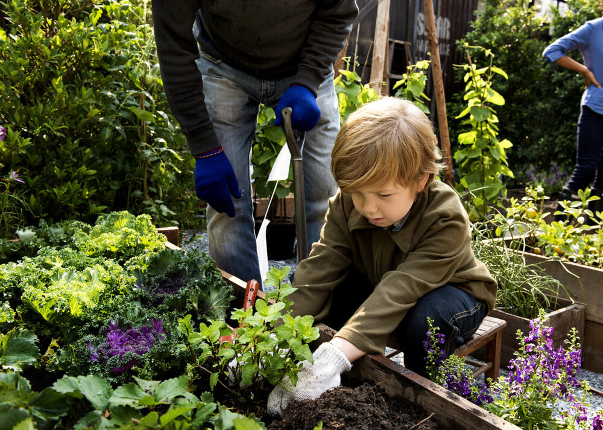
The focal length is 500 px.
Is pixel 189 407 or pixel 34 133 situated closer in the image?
pixel 189 407

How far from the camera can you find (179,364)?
1.18 m

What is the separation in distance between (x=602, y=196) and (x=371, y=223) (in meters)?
3.23

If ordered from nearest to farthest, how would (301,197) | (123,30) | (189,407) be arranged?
(189,407) < (301,197) < (123,30)

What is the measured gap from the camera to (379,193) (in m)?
1.37

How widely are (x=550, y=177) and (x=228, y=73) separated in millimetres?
5497

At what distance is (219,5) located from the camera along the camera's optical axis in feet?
5.91

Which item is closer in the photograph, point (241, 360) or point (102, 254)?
point (241, 360)

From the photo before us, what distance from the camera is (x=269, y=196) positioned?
12.5ft

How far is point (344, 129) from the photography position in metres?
1.44

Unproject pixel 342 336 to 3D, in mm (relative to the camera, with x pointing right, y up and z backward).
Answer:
(104, -310, -1263)

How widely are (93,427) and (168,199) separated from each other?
258 centimetres

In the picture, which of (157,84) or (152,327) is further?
(157,84)

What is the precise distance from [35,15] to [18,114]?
63cm

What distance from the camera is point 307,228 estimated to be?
2.29 metres

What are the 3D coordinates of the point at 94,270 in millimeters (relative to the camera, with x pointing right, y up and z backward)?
(-621, -167, -1492)

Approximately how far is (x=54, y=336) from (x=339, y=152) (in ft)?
3.05

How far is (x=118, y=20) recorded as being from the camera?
120 inches

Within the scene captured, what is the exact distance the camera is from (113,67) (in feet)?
8.87

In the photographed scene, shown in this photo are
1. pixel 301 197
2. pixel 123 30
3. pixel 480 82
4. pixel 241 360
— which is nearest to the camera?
pixel 241 360

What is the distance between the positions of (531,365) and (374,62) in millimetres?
2857

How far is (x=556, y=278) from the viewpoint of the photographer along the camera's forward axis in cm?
233

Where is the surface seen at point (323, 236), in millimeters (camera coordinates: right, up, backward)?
(75, -74, -1682)
